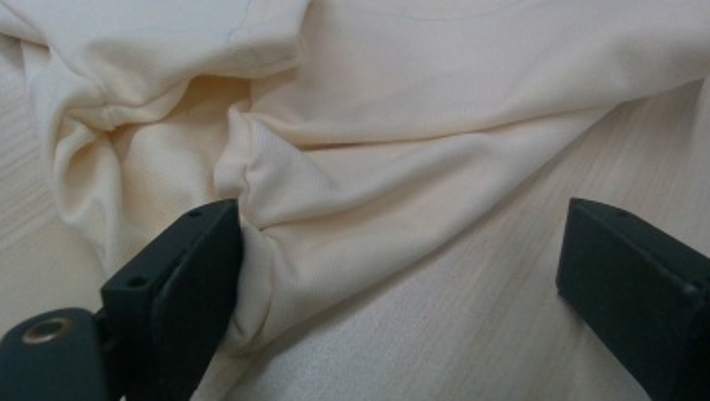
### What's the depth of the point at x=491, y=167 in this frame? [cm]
It's 10.8 centimeters away.

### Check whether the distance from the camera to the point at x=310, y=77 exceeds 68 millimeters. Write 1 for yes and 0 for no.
1

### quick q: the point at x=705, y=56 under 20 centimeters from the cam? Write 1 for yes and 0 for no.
1

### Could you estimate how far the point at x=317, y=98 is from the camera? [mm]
122 millimeters or so.

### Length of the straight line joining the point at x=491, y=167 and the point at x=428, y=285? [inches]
About 1.4 inches apart.

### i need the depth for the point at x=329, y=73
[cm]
Its depth is about 13.4 centimeters.

